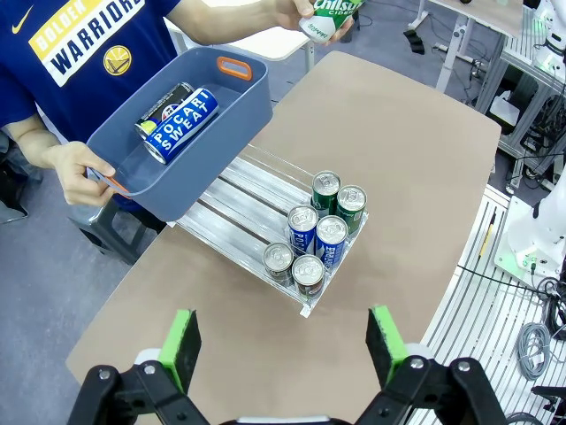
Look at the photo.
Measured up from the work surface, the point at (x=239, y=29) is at 29.2 cm.
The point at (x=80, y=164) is 31.7 cm above the work surface.
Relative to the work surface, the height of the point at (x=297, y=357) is 0.0 cm.
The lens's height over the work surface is 61.8 cm.
